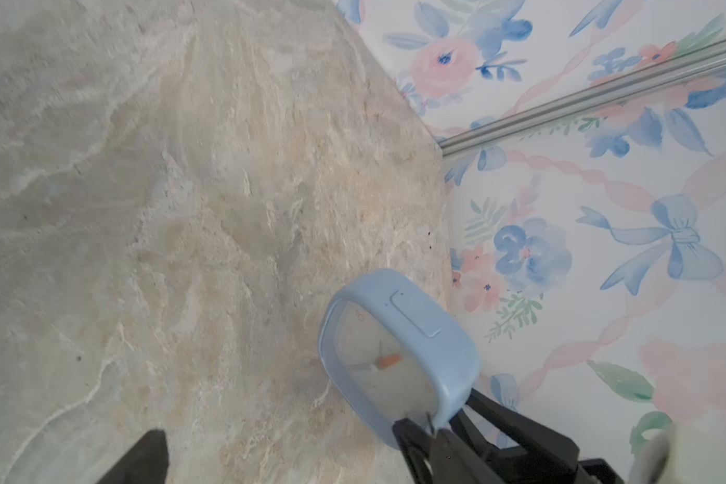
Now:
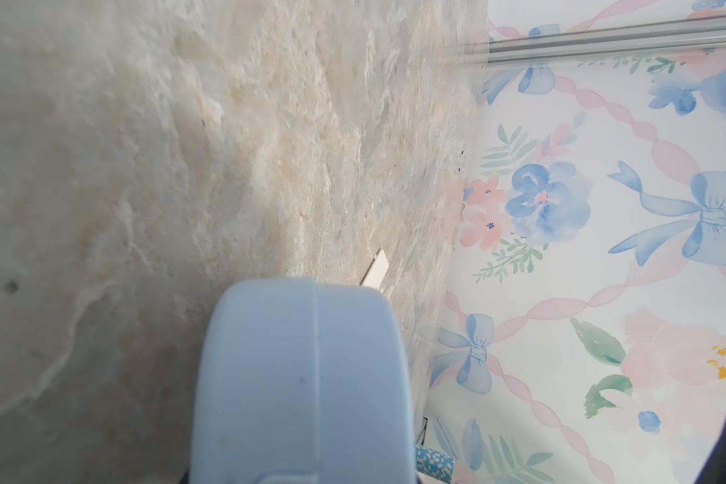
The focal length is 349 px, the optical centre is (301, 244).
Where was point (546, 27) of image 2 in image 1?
[482, 119]
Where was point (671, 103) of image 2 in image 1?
[608, 150]
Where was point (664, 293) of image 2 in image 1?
[667, 317]
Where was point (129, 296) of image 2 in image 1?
[124, 361]
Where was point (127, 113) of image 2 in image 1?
[119, 289]
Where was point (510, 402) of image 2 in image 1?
hidden
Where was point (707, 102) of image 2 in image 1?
[638, 142]
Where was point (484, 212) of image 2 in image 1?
[479, 276]
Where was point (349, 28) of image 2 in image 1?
[247, 208]
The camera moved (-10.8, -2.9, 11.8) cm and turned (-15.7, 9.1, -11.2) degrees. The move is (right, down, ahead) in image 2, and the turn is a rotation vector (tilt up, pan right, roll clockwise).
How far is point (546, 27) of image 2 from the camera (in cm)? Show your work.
Match in image 1: (482, 119)
Lens distortion: small, but non-square pixels can throw off triangulation
Depth by eye ≈ 67.2 cm
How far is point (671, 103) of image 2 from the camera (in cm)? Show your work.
Match in image 1: (608, 150)
Lens distortion: small, but non-square pixels can throw off triangulation
Depth by eye ≈ 61.7 cm
